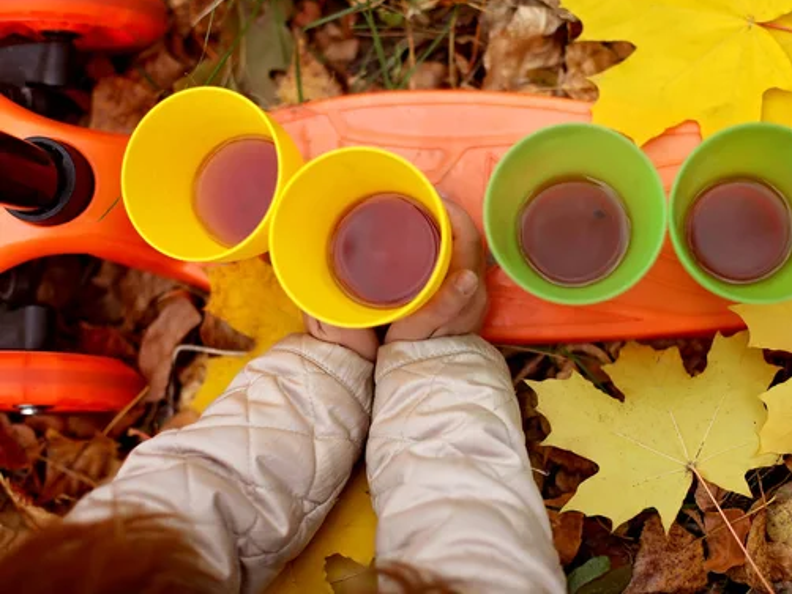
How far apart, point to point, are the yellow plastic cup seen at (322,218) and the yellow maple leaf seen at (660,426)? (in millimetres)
195 mm
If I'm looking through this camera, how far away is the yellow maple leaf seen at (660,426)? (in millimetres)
652 mm
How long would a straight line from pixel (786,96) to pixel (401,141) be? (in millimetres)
194 mm
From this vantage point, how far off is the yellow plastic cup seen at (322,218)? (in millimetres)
625 mm
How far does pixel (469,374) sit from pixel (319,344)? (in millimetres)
77 mm
